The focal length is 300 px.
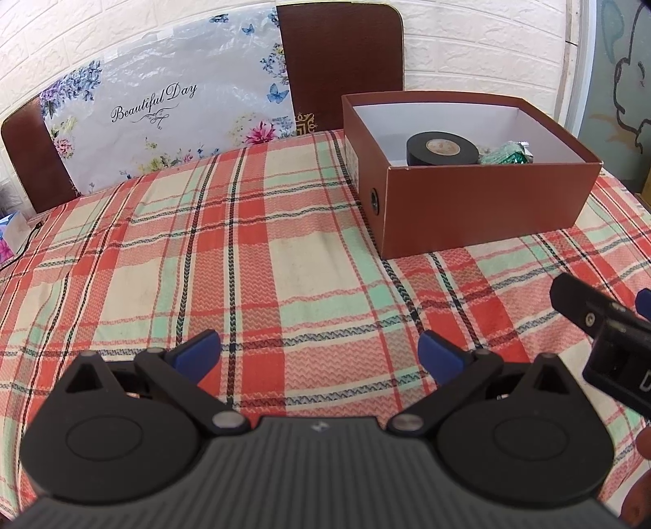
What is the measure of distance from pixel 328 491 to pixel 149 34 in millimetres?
572

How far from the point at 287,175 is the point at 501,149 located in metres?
0.270

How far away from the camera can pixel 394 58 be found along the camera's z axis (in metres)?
0.426

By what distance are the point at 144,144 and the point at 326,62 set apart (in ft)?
1.138

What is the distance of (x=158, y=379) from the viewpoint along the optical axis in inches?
2.72

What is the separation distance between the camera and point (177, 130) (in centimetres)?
45.3

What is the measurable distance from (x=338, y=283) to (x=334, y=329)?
4.7 cm

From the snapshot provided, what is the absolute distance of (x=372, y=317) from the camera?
0.240 meters

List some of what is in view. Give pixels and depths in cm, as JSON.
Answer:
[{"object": "green crinkled packet", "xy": [507, 155], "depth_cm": 22.7}, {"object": "box", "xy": [480, 208], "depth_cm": 24.4}, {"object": "plaid tablecloth", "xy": [252, 252], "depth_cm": 30.4}]

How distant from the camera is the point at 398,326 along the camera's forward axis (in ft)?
0.759

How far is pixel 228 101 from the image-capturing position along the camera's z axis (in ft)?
1.444

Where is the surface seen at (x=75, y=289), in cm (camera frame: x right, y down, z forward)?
(-30.1, 3.5, 29.0)

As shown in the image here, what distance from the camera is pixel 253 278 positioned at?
0.280 m

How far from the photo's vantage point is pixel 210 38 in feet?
1.178

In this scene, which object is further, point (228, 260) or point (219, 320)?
point (228, 260)

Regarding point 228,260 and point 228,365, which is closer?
point 228,365

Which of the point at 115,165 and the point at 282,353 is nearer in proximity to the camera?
the point at 282,353

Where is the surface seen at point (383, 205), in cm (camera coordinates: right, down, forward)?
(5.5, -4.7, 24.6)
